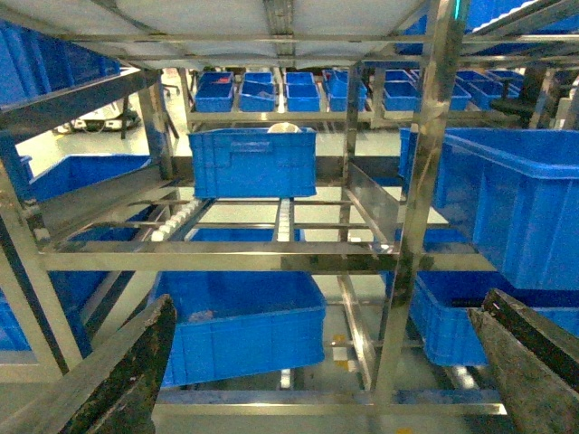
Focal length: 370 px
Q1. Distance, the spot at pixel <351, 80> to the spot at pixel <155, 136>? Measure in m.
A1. approx 0.673 meters

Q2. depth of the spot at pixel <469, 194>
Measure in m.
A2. I'd estimate 0.633 meters.

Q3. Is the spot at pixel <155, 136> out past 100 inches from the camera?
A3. no

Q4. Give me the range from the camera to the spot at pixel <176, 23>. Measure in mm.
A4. I'd say 593 millimeters.

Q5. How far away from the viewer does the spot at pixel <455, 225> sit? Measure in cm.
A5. Maybe 71.5 centimeters.

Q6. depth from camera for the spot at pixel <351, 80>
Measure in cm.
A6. 116.8 centimeters from the camera.

